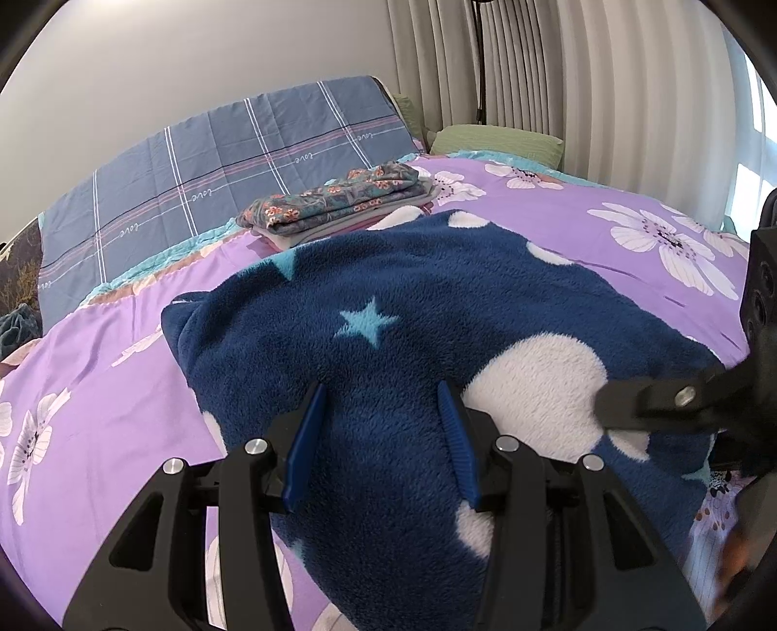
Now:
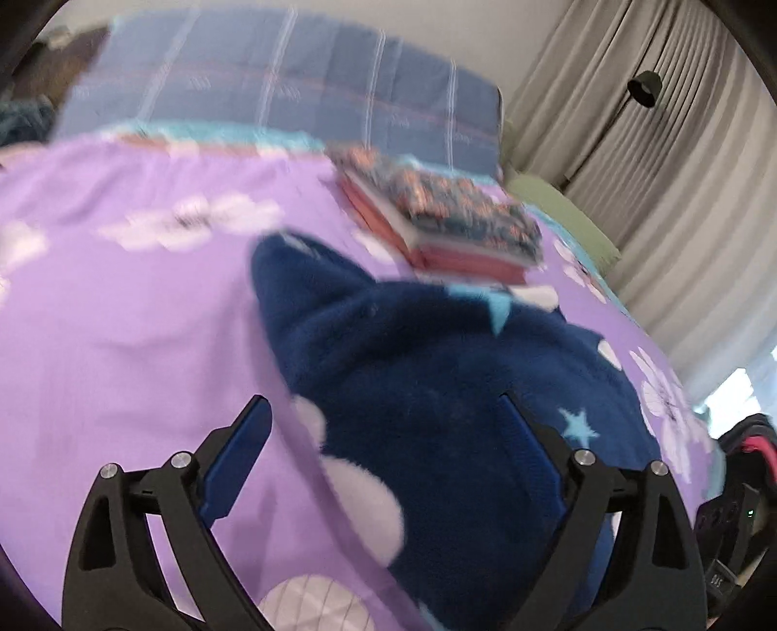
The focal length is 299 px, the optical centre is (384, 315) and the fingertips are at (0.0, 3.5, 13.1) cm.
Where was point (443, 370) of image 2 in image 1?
[246, 326]
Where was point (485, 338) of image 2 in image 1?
[279, 287]
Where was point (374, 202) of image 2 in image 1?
[269, 237]
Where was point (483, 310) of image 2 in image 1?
[270, 269]
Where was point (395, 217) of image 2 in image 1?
[276, 238]
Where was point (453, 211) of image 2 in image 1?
[302, 206]
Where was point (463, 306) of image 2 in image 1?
[252, 276]
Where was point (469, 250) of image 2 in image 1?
[345, 224]
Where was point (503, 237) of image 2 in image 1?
[371, 196]
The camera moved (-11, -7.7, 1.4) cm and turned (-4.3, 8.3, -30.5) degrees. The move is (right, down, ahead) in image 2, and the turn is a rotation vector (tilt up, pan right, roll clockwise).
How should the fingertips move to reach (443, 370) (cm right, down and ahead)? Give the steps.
In image 1: (246, 326)
Lens distortion: small
Without the rotation = (246, 326) rotated by (4.3, -8.3, 30.5) degrees = (211, 214)
Parallax in x = 211 - 443 = -232 px
Pixels from centre = 211 - 384 = -173 px
Depth = (focal length * move right - pixels from centre * move ahead) / parallax = (299 * (-11) - (-173) * 1.4) / (-232) = (-3289 - (-242.2)) / (-232) = -3046.8 / (-232) = 13.1 cm
Right of the camera = (x - centre x) * depth / focal length = (443 - 384) * 13.1 / 299 = 2.6 cm
Down from the camera = (y - centre y) * depth / focal length = (370 - 315) * 13.1 / 299 = 2.4 cm
Offset = (right, down, depth) - fingertips = (2.6, 2.4, 13.1) - (0.0, 3.5, 13.1) = (2.6, -1.1, 0.0) cm
Would closing now pinch that exact spot? maybe
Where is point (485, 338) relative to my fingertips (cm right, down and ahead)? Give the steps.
In image 1: (279, 287)
Lens distortion: small
Without the rotation = (279, 287) rotated by (4.3, -8.3, 30.5) degrees = (265, 198)
Parallax in x = 265 - 485 = -220 px
Pixels from centre = 265 - 384 = -119 px
Depth = (focal length * move right - pixels from centre * move ahead) / parallax = (299 * (-11) - (-119) * 1.4) / (-220) = (-3289 - (-166.6)) / (-220) = -3122.4 / (-220) = 14.2 cm
Right of the camera ≈ 5.0 cm
Down from the camera ≈ 1.1 cm
Offset = (right, down, depth) - fingertips = (5.0, 1.1, 14.2) - (0.0, 3.5, 13.1) = (5.0, -2.4, 1.1) cm
Would closing now pinch that exact spot? no
